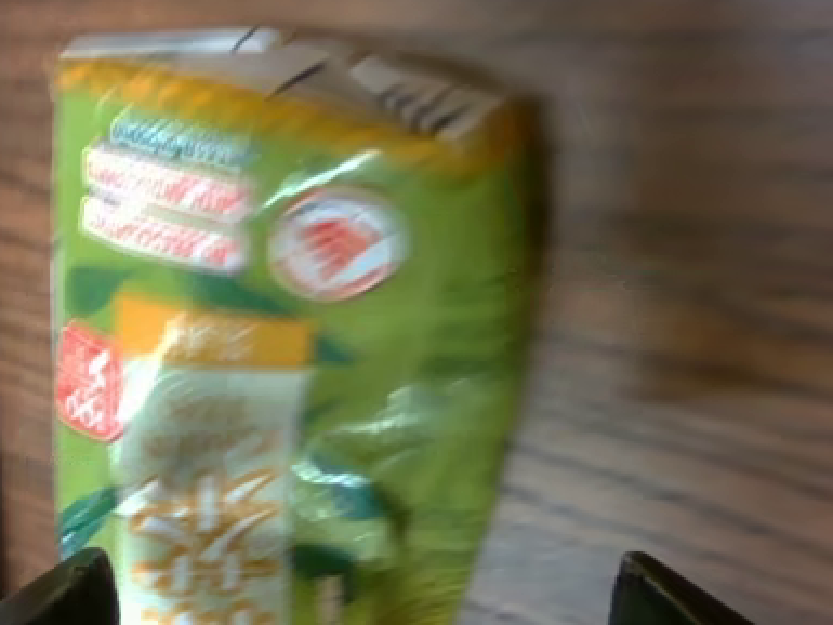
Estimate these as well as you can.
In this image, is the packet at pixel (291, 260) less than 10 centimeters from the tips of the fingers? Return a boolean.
true
